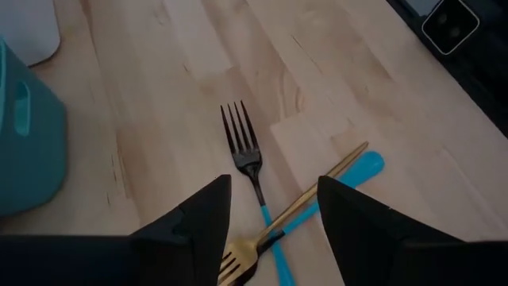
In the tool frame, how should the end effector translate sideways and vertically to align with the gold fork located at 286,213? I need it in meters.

right 0.015; down 0.067

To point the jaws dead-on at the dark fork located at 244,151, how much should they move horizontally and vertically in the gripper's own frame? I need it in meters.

left 0.020; down 0.028

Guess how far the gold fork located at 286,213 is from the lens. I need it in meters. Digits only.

0.208

